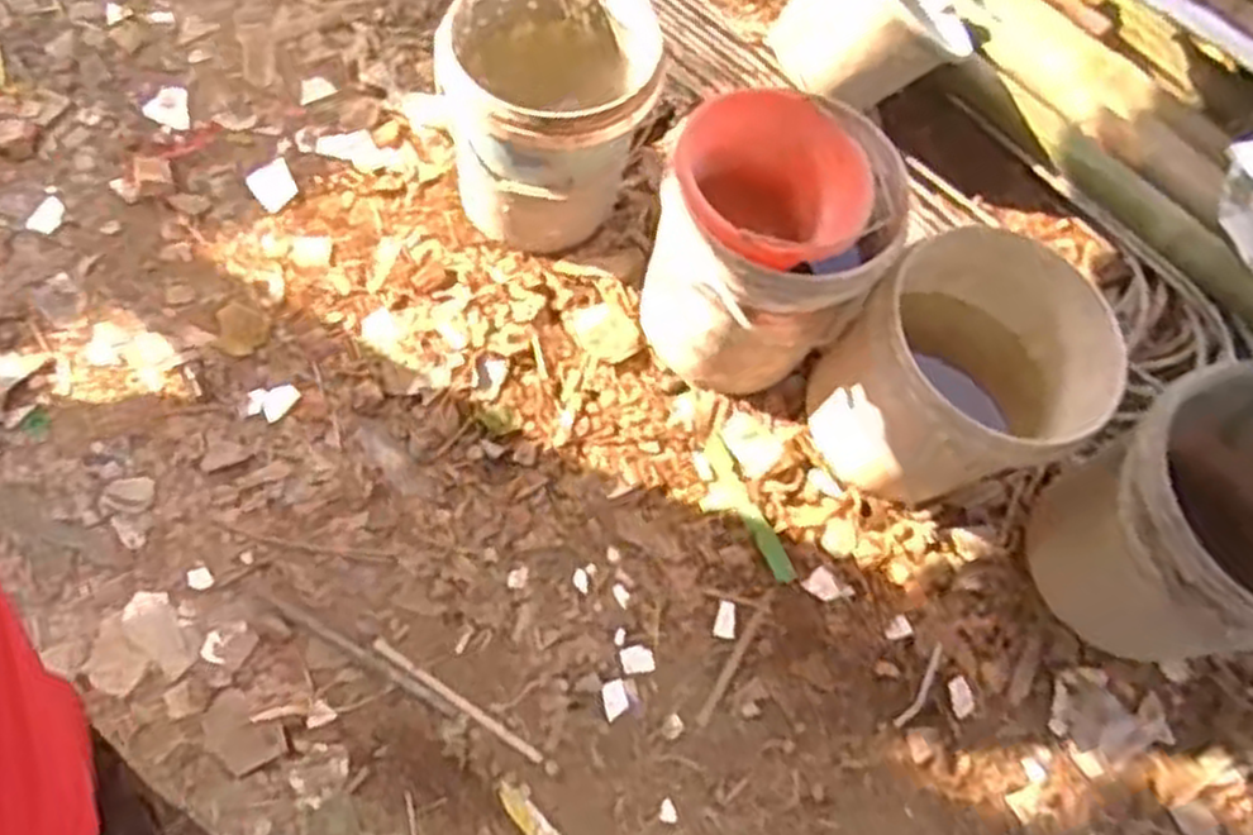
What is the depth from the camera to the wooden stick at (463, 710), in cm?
128.4
